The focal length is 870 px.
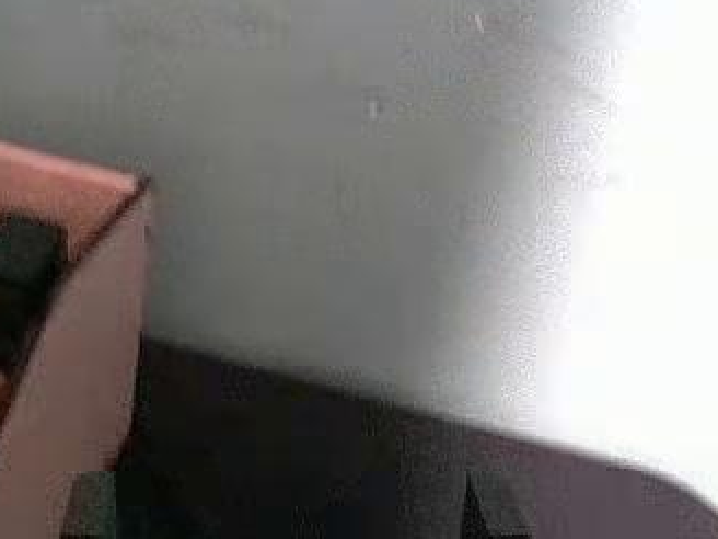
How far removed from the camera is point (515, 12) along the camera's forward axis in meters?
0.381

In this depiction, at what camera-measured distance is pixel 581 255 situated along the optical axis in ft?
1.443

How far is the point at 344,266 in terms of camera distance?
0.457 metres

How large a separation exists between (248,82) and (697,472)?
325 millimetres

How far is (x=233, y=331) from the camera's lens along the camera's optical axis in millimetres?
488

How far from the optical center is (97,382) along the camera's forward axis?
1.099ft

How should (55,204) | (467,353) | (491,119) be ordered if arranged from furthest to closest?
(467,353)
(491,119)
(55,204)

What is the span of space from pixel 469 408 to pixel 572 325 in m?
0.077

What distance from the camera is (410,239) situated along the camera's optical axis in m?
0.445

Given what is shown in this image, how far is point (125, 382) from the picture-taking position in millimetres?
377

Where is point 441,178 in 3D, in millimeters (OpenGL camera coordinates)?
(39, 45, -426)

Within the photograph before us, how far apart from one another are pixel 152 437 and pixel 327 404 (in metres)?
0.095

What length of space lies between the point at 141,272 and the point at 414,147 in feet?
0.481

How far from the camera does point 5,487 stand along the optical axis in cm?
26.5

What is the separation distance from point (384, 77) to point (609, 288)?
0.156 meters

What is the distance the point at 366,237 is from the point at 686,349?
0.171 m

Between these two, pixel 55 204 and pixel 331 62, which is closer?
pixel 55 204

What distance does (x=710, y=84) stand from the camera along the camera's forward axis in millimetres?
390

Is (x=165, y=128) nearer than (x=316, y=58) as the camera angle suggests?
No

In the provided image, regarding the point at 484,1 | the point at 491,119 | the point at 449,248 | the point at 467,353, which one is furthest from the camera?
the point at 467,353

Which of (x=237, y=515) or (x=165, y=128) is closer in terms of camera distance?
(x=237, y=515)

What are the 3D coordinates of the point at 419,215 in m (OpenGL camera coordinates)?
(0.029, 0.027, -0.437)

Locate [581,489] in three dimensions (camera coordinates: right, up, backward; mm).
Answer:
(109, -109, -450)
